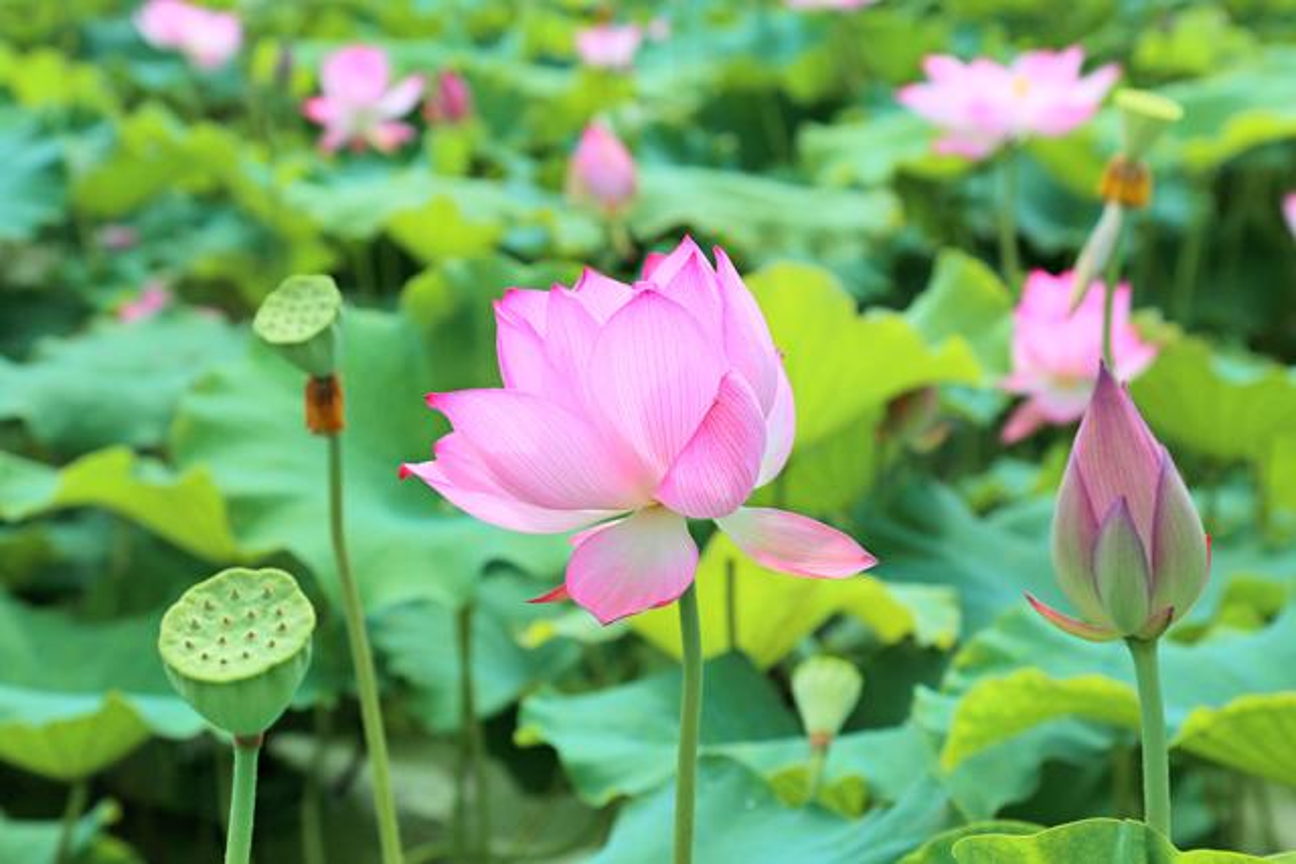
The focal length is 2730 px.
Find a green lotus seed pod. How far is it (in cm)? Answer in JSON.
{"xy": [239, 646], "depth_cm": 131.3}
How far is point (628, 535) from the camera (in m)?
1.326
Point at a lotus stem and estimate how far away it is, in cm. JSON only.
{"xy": [1153, 737], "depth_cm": 134.3}
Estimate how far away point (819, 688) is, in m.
1.799
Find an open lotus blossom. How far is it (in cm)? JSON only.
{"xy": [632, 434], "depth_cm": 131.3}
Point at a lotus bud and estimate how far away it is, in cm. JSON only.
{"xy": [1124, 529], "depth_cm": 130.5}
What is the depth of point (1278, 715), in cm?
166.8
